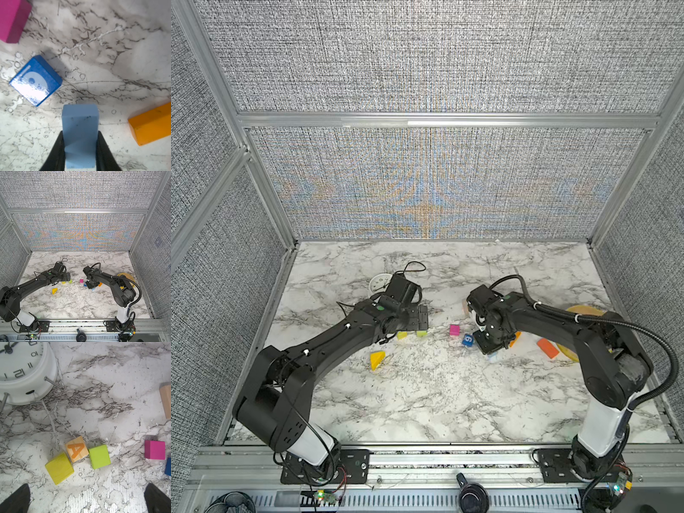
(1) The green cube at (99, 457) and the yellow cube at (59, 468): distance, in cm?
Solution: Roughly 6.3 cm
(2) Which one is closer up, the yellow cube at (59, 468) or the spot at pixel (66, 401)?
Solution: The yellow cube at (59, 468)
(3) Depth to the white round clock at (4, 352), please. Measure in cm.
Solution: Roughly 14.8 cm
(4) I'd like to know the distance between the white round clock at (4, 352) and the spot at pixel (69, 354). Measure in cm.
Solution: Roughly 10.2 cm
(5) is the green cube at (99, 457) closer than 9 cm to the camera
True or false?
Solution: False
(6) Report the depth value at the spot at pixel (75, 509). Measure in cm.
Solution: Roughly 19.1 cm
